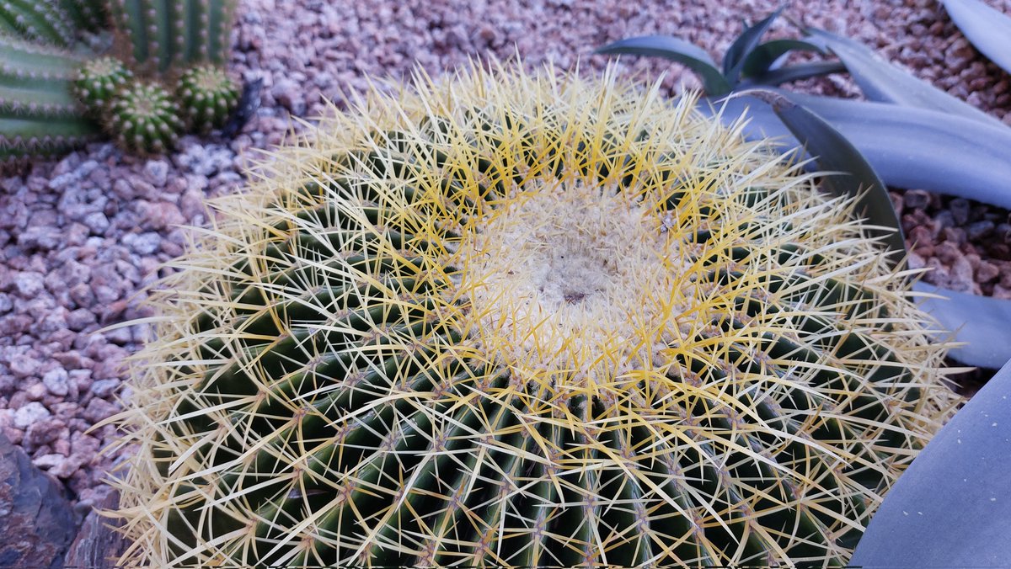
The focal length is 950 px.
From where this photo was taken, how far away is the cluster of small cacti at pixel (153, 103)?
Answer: around 83.4 cm
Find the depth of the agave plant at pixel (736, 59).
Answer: around 88.8 cm
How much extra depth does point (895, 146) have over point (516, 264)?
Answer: around 23.4 cm
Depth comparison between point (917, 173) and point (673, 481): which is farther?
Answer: point (917, 173)
